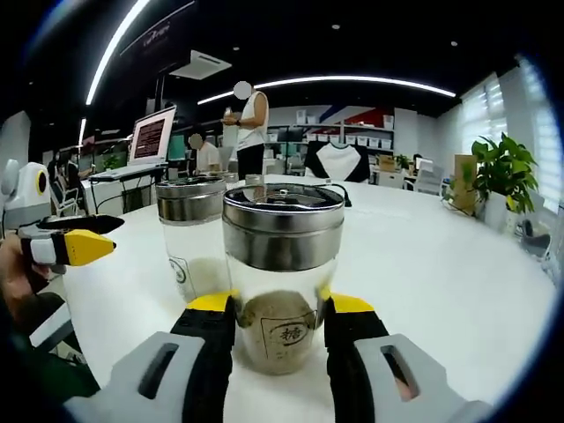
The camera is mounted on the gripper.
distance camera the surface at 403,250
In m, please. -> Along the camera's viewing axis, the surface at 403,250 is 0.264 m out.
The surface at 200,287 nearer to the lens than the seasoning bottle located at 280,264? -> No.
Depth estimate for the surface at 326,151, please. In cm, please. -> From the lens, the surface at 326,151 is about 126.4 cm away.
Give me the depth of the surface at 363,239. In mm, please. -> Measured from the camera, the surface at 363,239 is 313 mm away.
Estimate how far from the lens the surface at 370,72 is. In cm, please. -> The surface at 370,72 appears at a camera distance of 257.4 cm.
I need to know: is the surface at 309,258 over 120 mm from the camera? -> No.
